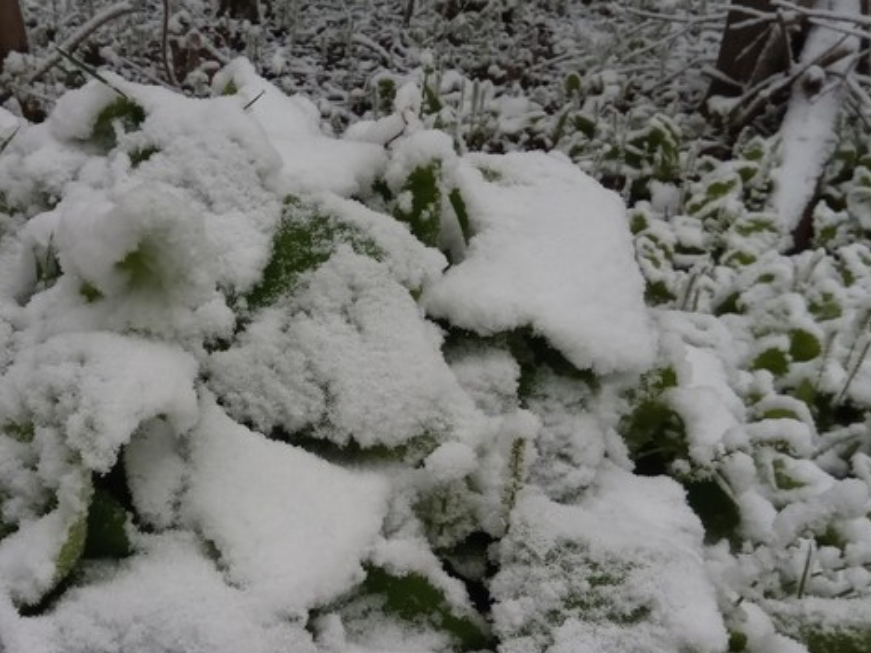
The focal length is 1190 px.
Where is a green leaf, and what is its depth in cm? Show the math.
Position in the image: (421, 605)
Edge pixels: (365, 573), (486, 642)
Apparent size = √((486 - 365)² + (642 - 573)²) = 139 px
Physical size ≈ 11.5 cm
Distance = focal length × physical size / apparent size = 1190 × 11.5 / 139 = 98.5 cm
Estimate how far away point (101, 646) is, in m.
0.890
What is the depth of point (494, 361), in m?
1.106
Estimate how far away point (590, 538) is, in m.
0.981
